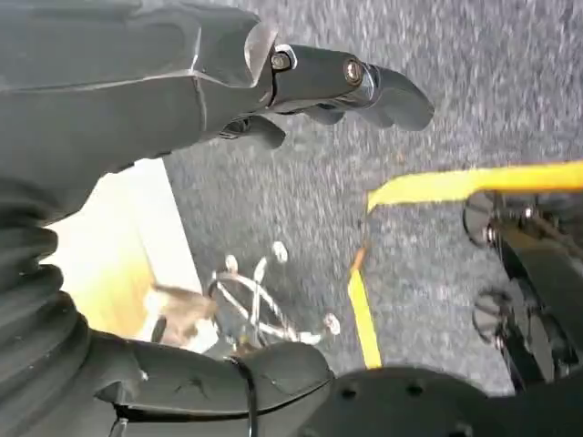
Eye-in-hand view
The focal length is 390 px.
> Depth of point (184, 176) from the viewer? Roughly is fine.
Roughly 106 cm.
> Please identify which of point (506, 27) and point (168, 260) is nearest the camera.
Point (506, 27).
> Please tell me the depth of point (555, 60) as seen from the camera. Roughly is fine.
Roughly 46 cm.
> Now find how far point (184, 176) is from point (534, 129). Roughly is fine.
Roughly 83 cm.
